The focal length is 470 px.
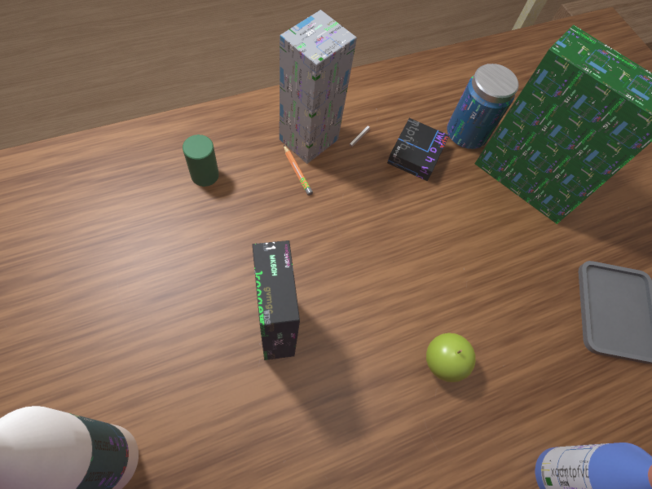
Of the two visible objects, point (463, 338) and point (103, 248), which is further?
point (103, 248)

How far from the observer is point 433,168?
2.344ft

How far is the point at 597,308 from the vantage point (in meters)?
0.667

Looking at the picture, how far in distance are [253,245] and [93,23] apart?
5.959ft

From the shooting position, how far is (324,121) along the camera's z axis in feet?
2.201

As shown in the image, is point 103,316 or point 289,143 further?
point 289,143

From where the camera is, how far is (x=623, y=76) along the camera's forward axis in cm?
54.1

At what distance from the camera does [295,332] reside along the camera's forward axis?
19.46 inches

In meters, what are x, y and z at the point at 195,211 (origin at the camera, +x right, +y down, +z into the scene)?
(-0.188, -0.047, 0.677)

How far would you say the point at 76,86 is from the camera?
1.704 m

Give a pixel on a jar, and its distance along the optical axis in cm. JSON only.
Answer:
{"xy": [482, 105], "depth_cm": 67.9}

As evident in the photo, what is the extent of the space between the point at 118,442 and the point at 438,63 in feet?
2.513

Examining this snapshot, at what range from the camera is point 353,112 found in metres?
0.782

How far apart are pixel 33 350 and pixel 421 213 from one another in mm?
548

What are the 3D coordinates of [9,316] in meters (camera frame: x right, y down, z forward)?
(-0.397, 0.090, 0.590)

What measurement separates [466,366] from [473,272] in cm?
15.9

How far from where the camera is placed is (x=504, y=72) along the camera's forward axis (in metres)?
0.681

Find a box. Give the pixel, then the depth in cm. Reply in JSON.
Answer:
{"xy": [417, 149], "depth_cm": 72.7}

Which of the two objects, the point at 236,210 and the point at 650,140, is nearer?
the point at 650,140
